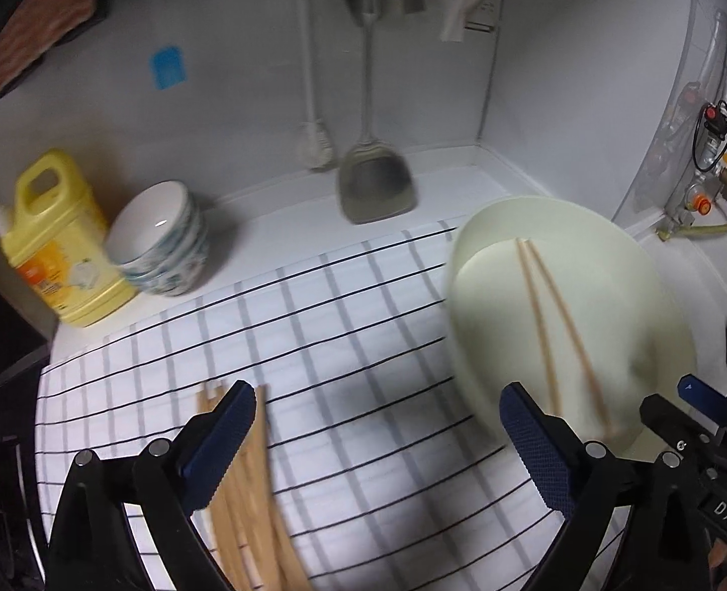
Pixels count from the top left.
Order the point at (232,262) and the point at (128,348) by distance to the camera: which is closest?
In the depth comparison of the point at (232,262) and the point at (128,348), the closer one is the point at (128,348).
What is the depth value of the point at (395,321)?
From where the picture was taken, the point at (395,321) is about 29.4 centimetres away.
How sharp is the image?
The image is somewhat soft and slightly blurry, though the main objects are still recognisable.
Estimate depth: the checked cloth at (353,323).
The camera depth at the checked cloth at (353,323) is 29.3 centimetres.
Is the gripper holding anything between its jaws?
No, the jaws are open and nothing is held between them.
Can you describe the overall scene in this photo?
A robot gripper with dark jaws reaches over a white checked cloth on a counter, with some wooden chopsticks lying on it and two more in a large pale basin on the right. Stacked bowls and a yellow jug stand at the back left. A metal spatula hangs against the wall behind.
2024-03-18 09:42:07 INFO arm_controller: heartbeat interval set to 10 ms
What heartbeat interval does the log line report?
10 ms
